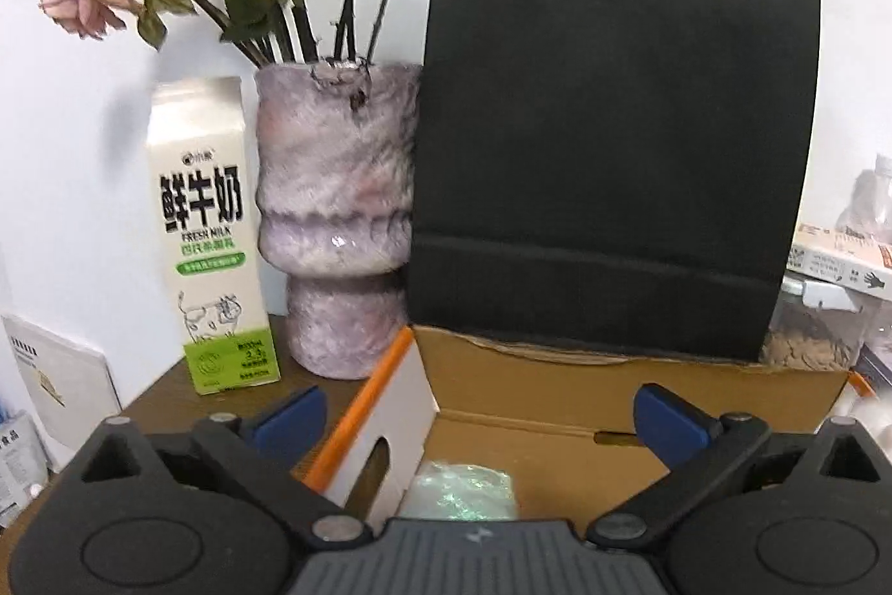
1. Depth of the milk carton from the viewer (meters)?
Its depth is about 0.279 m.
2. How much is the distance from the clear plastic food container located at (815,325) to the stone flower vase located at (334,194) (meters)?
Looks like 0.366 m.
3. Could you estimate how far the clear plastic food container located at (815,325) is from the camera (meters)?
It's about 0.308 m away.
